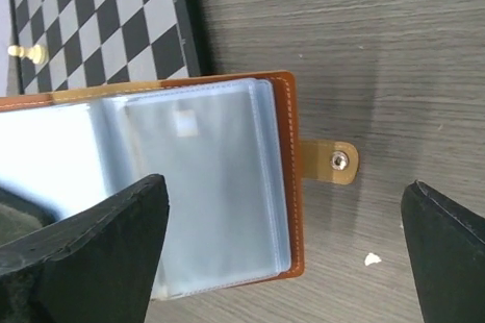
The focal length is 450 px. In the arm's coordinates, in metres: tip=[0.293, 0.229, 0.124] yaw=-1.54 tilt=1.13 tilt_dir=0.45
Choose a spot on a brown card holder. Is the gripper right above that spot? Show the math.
Brown card holder: at (322, 159)
Going straight down, the gripper lands at: (424, 188)
Gap right in the picture ≈ -0.025 m
Gap up in the picture ≈ 0.014 m
Picture right, in the arm's axes = (cos(yaw), sin(yaw)) = (cos(-1.54), sin(-1.54)) = (0.031, -1.000)
Picture up, in the arm's axes = (-sin(yaw), cos(yaw)) = (1.000, 0.031)
Move = gap right × picture right + gap up × picture up = -0.025 × (0.031, -1.000) + 0.014 × (1.000, 0.031) = (0.013, 0.025) m
Target = tip + move = (0.293, 0.229) + (0.013, 0.025) = (0.306, 0.254) m
Length of the move = √(0.013² + 0.025²) = 0.028 m
Lined up (within 0.02 m)? 0.028 ≥ 0.02, so no
